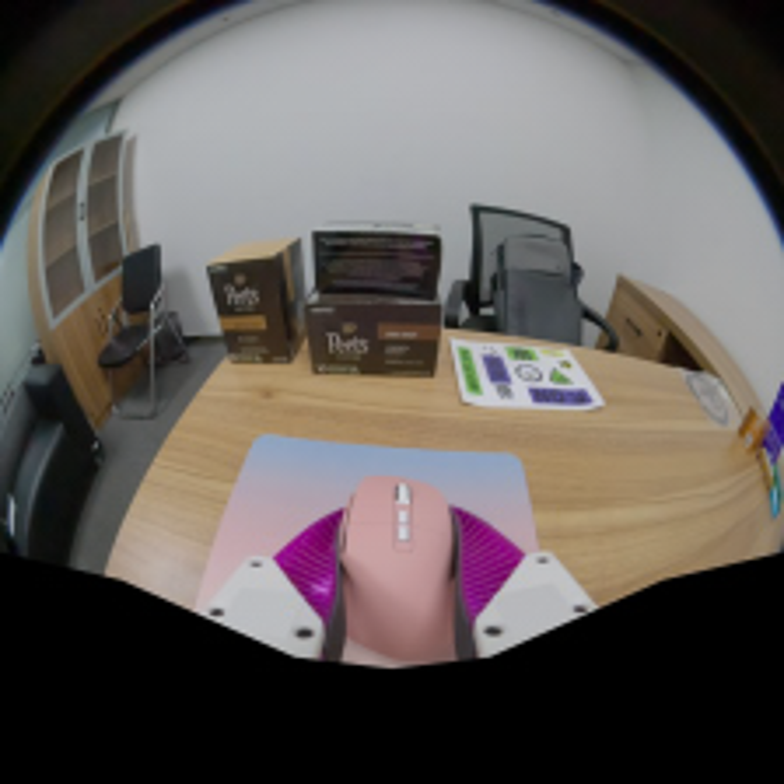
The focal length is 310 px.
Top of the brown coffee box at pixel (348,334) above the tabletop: 10 centimeters
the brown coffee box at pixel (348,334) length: 14 centimeters
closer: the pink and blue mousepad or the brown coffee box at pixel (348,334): The pink and blue mousepad
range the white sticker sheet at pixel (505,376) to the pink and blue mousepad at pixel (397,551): 32 centimeters
